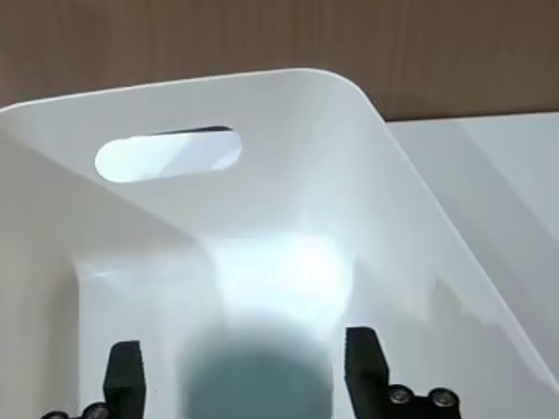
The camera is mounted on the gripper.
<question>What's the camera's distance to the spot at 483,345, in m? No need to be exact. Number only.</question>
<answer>0.24</answer>
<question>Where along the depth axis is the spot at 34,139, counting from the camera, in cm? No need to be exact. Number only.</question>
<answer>31</answer>
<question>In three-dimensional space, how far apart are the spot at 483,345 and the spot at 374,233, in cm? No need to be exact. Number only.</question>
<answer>10</answer>
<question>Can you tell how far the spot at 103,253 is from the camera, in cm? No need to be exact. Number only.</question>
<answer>37</answer>
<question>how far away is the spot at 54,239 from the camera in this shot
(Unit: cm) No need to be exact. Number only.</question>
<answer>35</answer>
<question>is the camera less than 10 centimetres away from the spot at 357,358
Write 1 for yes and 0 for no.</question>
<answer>0</answer>
